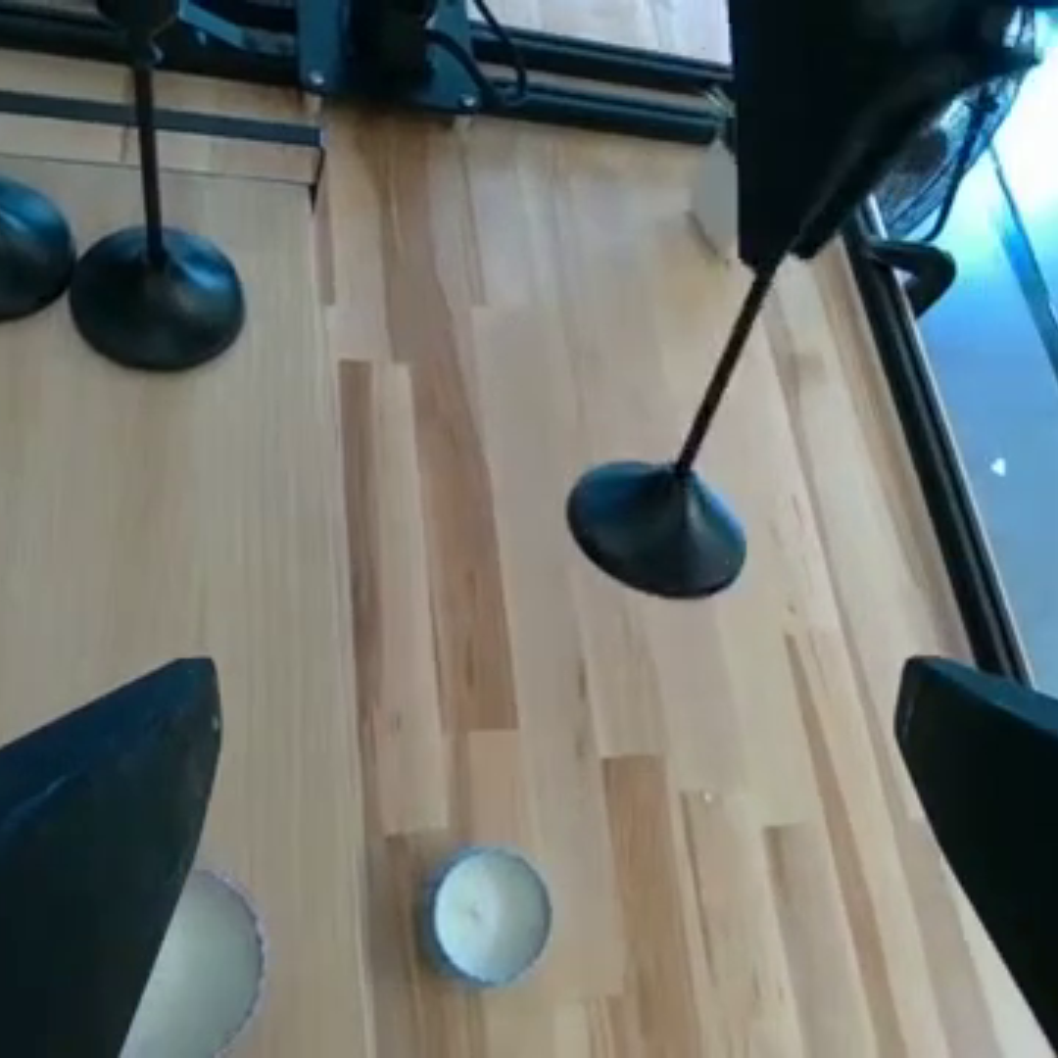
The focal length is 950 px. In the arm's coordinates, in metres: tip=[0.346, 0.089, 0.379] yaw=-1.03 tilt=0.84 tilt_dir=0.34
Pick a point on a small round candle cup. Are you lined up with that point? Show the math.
Small round candle cup: pixel (198, 1003)
Spot straight below the gripper: (360, 893)
Error right in the picture ~ -0.048 m
Error up in the picture ~ -0.034 m
Picture right, in the arm's axes = (cos(yaw), sin(yaw)) = (cos(-1.03), sin(-1.03)) = (0.515, -0.857)
Picture up, in the arm's axes = (-sin(yaw), cos(yaw)) = (0.857, 0.515)
Move = error right * picture right + error up * picture up = -0.048 * (0.515, -0.857) + (-0.034) * (0.857, 0.515) = (-0.054, 0.024) m
Target = tip + move = (0.346, 0.089) + (-0.054, 0.024) = (0.292, 0.113) m
Length of the move = sqrt((-0.054)**2 + 0.024**2) = 0.059 m
Lined up (within 0.02 m)? 0.059 >= 0.02, so no
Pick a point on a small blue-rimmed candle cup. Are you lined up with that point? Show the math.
Small blue-rimmed candle cup: pixel (486, 897)
Spot straight below the gripper: (360, 893)
Error right in the picture ~ 0.073 m
Error up in the picture ~ 0.011 m
Picture right, in the arm's axes = (cos(yaw), sin(yaw)) = (cos(-1.03), sin(-1.03)) = (0.515, -0.857)
Picture up, in the arm's axes = (-sin(yaw), cos(yaw)) = (0.857, 0.515)
Move = error right * picture right + error up * picture up = 0.073 * (0.515, -0.857) + 0.011 * (0.857, 0.515) = (0.047, -0.057) m
Target = tip + move = (0.346, 0.089) + (0.047, -0.057) = (0.393, 0.032) m
Length of the move = sqrt(0.047**2 + (-0.057)**2) = 0.074 m
Lined up (within 0.02 m)? 0.074 >= 0.02, so no
